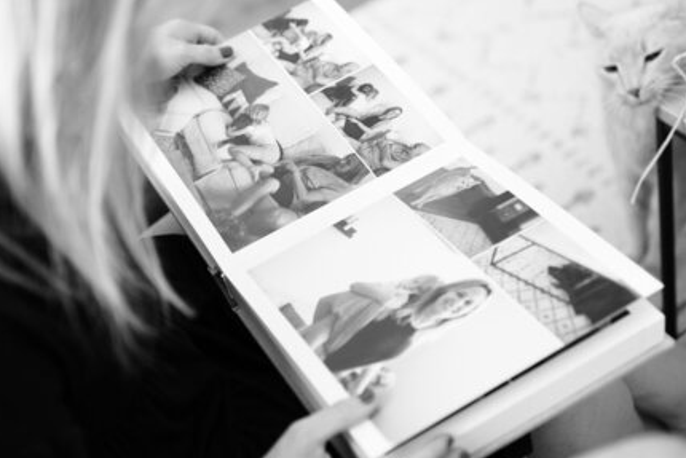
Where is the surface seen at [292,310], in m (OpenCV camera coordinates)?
(-0.04, 0.06, 0.75)

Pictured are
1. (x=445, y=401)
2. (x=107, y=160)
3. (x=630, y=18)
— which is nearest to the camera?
(x=107, y=160)

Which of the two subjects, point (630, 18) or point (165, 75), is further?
point (630, 18)

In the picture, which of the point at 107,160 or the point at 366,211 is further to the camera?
the point at 366,211

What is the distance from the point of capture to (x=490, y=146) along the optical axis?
1.64 meters

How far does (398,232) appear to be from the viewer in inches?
31.3

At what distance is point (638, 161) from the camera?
1.34m

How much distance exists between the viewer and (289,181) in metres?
0.85

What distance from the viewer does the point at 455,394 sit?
0.69 metres

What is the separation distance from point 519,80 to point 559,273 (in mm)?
1034

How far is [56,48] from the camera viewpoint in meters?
0.53

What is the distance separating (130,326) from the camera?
685 millimetres

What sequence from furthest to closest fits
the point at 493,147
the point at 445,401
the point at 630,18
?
the point at 493,147 > the point at 630,18 > the point at 445,401

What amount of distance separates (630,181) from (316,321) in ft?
2.53

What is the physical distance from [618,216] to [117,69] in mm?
1102

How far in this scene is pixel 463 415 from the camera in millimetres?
698

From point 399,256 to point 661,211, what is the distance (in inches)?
18.8

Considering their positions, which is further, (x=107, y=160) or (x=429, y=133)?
(x=429, y=133)

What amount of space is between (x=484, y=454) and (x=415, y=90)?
1.03 feet

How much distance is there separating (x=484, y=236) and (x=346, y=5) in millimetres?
1266

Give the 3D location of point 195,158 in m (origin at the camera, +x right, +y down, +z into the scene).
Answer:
(-0.12, -0.06, 0.87)

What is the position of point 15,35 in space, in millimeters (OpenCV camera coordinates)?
(-165, -97, 511)

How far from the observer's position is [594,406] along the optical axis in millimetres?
909
